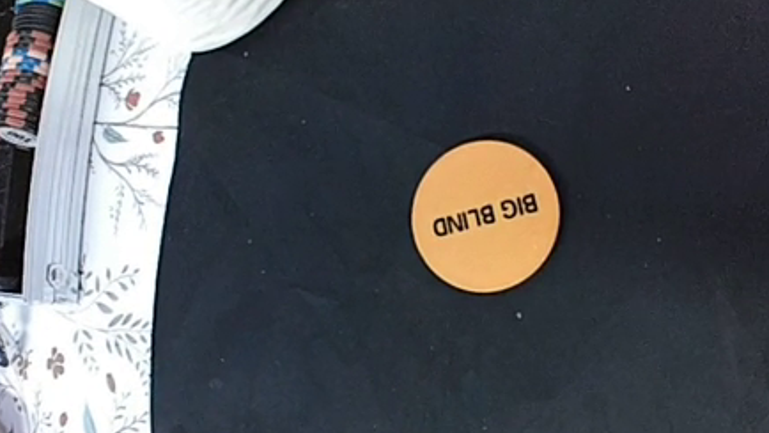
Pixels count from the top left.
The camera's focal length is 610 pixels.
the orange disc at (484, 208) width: 0.048 m
